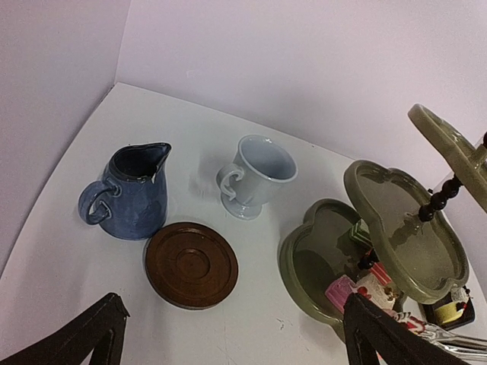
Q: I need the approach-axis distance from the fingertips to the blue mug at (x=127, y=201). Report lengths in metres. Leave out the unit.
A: 0.153
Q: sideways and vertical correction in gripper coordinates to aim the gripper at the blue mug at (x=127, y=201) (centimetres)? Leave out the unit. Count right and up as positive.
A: (-11.2, -4.0)
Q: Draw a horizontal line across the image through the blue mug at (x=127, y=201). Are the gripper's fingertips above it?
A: no
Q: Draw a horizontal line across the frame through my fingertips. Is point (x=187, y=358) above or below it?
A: below
